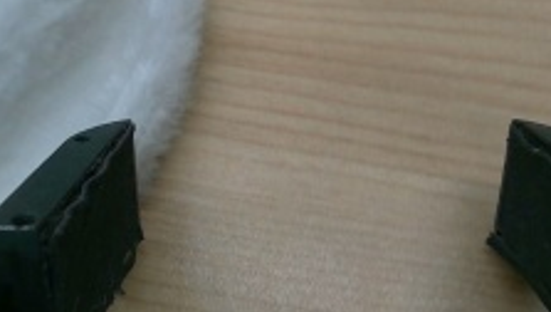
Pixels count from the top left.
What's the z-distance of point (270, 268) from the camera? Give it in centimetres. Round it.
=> Approx. 11 centimetres.
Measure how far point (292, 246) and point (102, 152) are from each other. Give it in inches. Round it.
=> Approx. 2 inches.
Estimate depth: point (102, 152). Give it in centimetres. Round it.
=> Approx. 8 centimetres.
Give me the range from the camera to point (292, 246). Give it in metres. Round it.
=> Approx. 0.11 metres.
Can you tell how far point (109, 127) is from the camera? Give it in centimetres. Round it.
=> Approx. 9 centimetres.
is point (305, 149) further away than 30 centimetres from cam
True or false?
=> False.
